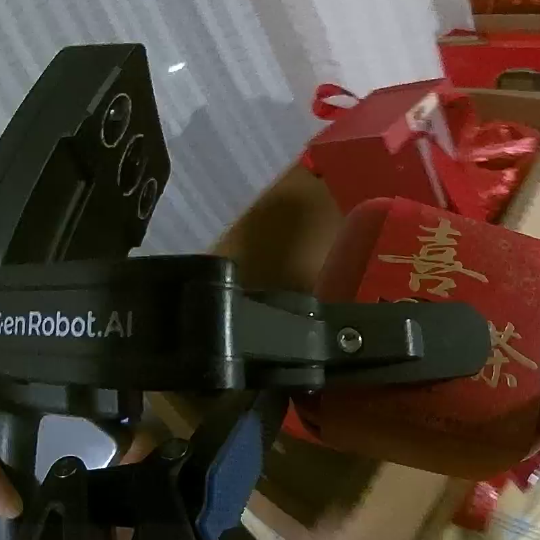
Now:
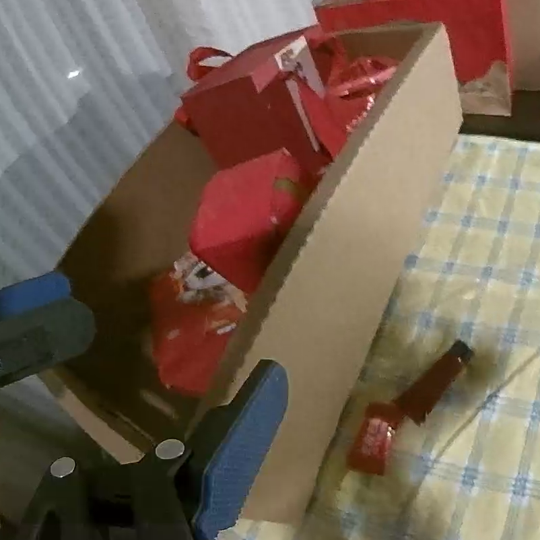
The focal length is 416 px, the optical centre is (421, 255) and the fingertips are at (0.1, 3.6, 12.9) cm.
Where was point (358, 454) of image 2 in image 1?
[464, 512]
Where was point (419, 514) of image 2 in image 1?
out of view
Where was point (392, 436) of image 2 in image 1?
[496, 499]
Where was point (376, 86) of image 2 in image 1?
[513, 159]
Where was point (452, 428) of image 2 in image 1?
out of view
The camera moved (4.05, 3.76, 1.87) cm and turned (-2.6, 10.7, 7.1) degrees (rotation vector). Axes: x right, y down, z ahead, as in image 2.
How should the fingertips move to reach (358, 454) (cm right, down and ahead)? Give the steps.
Match in image 1: (464, 512)
Lens distortion: too large to triangulate
Depth by eye: about 22.7 cm
Right of the camera: about -3.8 cm
Down from the camera: about 11.9 cm
Offset = (right, down, depth) - fingertips = (-3.8, 11.9, 22.7) - (0.1, 3.6, 12.9) = (-3.9, 8.3, 9.8) cm
If I closed now, would that point be between the fingertips? no
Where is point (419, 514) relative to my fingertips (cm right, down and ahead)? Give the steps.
Match in image 1: out of view, so can't triangulate
Depth by eye: about 20.4 cm
Right of the camera: about -0.1 cm
Down from the camera: about 14.8 cm
Offset = (right, down, depth) - fingertips = (-0.1, 14.8, 20.4) - (0.1, 3.6, 12.9) = (-0.2, 11.2, 7.5) cm
If I closed now, would that point be between the fingertips? no
